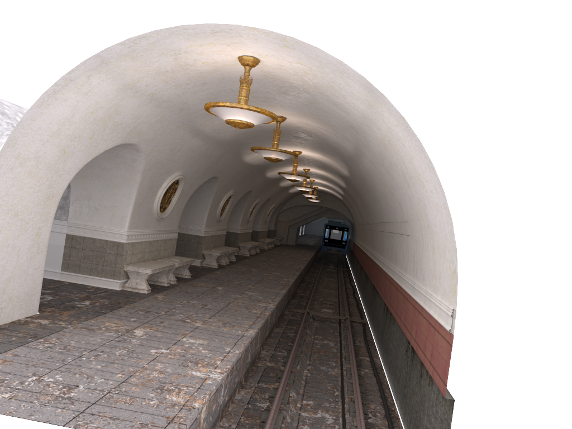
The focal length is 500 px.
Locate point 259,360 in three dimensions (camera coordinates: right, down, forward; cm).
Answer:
(-54, 299, 1013)

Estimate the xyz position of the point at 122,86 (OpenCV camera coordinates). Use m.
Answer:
(-2.23, -1.75, 6.77)

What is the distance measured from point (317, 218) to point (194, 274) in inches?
920

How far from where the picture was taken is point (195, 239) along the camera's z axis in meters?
16.1

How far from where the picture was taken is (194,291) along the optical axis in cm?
1116

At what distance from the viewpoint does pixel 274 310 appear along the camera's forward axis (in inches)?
426

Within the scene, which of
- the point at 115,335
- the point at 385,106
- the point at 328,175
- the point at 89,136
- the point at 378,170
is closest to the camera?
the point at 385,106

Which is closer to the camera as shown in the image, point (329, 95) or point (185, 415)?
point (185, 415)

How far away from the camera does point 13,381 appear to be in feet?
15.8

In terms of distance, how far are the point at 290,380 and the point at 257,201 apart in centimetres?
1497

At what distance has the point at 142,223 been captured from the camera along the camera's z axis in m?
10.9

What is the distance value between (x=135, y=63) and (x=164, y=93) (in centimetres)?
133

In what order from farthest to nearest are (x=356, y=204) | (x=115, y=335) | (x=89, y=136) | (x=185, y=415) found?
1. (x=356, y=204)
2. (x=89, y=136)
3. (x=115, y=335)
4. (x=185, y=415)

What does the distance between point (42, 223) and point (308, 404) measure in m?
5.14

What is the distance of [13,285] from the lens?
6742 millimetres

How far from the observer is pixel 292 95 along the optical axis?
27.0 feet

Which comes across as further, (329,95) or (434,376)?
(329,95)

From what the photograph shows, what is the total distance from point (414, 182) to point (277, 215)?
28.0 meters

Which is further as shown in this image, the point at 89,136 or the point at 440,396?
the point at 89,136

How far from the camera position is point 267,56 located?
6466 mm

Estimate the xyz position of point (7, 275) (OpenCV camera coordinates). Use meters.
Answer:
(-3.70, 0.81, 6.59)

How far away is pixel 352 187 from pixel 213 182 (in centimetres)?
510

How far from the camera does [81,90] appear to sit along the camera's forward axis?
624 centimetres
